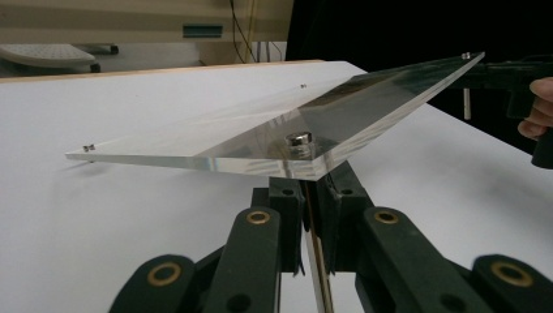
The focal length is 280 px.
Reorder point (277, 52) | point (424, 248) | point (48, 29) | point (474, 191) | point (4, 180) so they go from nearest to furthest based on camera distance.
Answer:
point (424, 248) < point (4, 180) < point (474, 191) < point (48, 29) < point (277, 52)

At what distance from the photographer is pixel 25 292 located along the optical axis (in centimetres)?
15.8

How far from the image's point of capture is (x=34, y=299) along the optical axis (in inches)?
6.13

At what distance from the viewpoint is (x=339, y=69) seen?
1.895 ft

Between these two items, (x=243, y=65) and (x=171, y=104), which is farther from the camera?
(x=243, y=65)

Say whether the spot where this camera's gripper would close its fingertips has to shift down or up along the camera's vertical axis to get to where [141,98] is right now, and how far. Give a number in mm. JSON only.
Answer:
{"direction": "up", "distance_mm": 79}

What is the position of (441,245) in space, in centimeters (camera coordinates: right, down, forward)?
(14.2, 7.7, 24.2)

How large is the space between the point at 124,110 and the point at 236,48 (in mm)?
1355

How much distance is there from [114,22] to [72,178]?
1202 millimetres

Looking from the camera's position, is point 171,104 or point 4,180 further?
point 171,104

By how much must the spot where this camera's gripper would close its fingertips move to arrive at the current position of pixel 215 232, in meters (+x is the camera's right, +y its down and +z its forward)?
(-0.055, 0.049, 0.098)

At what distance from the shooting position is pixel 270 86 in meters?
0.444

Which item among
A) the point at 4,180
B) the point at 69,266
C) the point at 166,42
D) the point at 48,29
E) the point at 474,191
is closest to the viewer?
the point at 69,266

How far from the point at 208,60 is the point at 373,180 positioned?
1.860 metres

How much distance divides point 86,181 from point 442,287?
0.255m

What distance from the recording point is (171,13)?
4.169ft

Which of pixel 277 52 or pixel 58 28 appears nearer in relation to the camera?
pixel 58 28

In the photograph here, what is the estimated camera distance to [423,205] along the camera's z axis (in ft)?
0.933

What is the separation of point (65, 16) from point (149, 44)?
1.053 meters

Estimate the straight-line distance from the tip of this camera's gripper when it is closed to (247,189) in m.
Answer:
0.146

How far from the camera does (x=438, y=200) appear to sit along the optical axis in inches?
11.72

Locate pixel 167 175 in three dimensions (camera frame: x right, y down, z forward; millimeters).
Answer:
(-96, 16, 249)

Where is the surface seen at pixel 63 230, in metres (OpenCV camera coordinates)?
(-0.145, 0.050, 0.190)

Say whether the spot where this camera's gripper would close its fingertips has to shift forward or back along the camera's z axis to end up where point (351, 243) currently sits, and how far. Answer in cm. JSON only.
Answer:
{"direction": "back", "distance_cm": 3.7}

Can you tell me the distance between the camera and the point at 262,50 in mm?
1802

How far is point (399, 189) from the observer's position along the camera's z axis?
0.299m

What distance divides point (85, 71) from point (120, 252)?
69.37 inches
